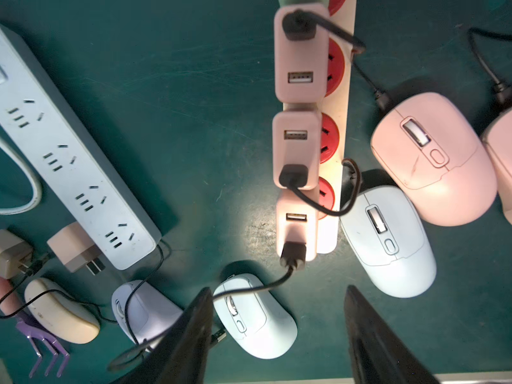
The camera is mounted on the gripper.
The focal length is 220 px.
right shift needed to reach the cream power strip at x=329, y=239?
Yes.
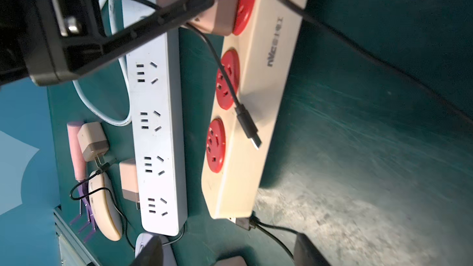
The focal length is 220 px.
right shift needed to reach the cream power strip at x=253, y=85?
Yes.
